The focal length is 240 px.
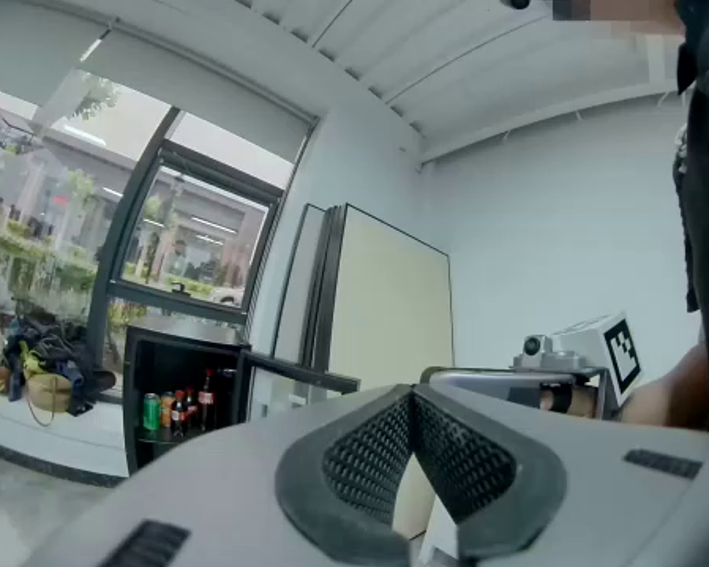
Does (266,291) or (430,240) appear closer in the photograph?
(266,291)

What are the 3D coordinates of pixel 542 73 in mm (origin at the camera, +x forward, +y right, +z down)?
(899, 1122, -1381)

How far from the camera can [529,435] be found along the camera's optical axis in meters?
0.054

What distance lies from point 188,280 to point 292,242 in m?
0.683

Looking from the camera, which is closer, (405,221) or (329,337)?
(329,337)

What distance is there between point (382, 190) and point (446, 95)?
2.925 feet

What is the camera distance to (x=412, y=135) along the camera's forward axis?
1.868m

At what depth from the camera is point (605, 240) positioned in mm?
791

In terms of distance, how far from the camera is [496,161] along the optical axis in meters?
1.428

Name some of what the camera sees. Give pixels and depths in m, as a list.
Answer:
- dark soda bottle (206, 400): 0.790 m

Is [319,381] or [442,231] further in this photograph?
[442,231]

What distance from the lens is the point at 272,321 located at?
1.318m

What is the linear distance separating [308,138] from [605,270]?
2.095 meters

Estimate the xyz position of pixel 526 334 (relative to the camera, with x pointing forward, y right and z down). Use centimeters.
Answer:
(107.2, 92.5, 29.2)

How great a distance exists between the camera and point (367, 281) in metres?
1.173

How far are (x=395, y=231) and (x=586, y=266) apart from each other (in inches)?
43.04

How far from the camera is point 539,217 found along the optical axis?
3.675 ft

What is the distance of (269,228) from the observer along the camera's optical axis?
1591 mm
